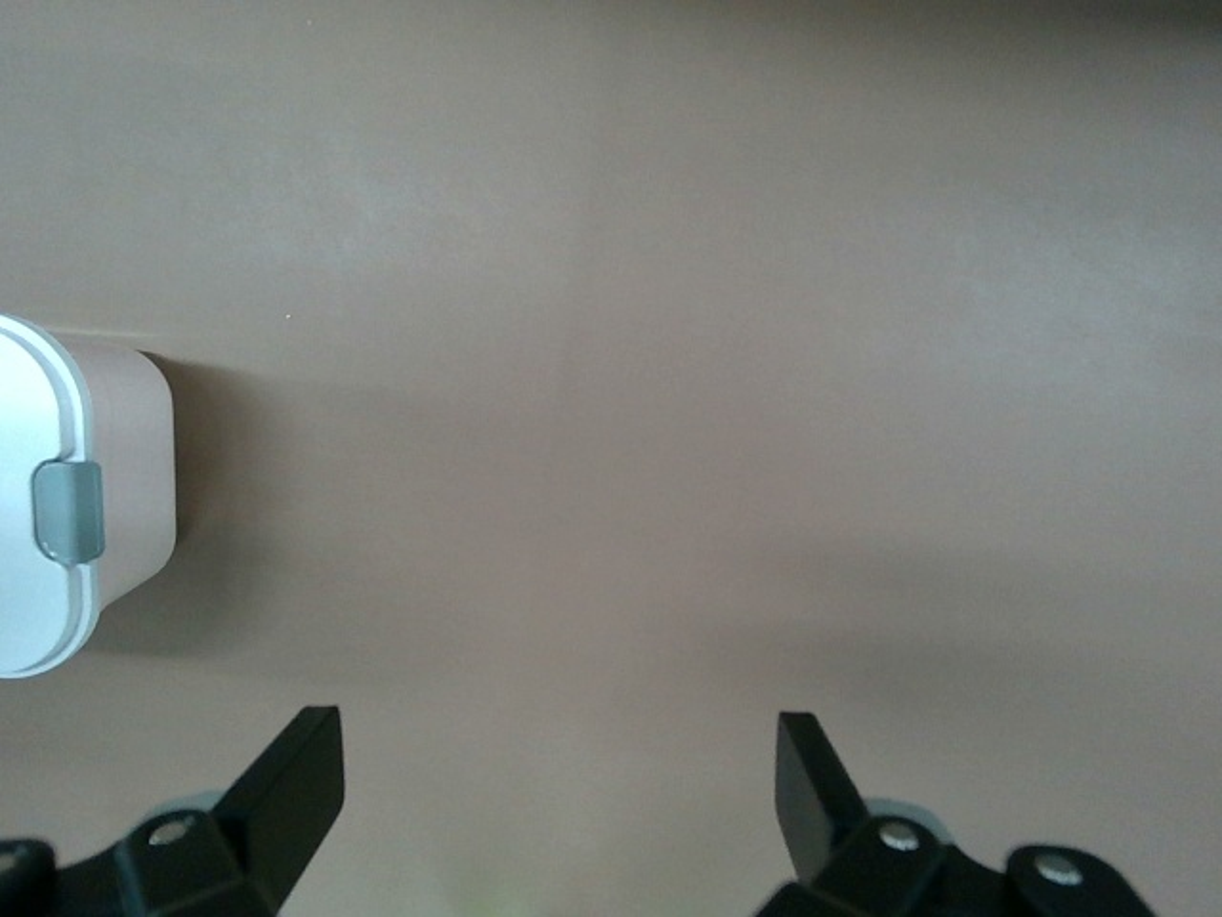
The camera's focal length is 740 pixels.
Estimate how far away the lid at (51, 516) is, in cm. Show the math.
Physical span ≈ 21.5 cm
Opposite edges: (51, 337), (51, 667)
Apparent span = 667 − 337 = 330 px
Depth = focal length × physical span / apparent span = 740 × 21.5 / 330 = 48.2 cm
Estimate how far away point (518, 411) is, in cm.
59.1
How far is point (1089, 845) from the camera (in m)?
0.638
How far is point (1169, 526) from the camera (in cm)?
59.6
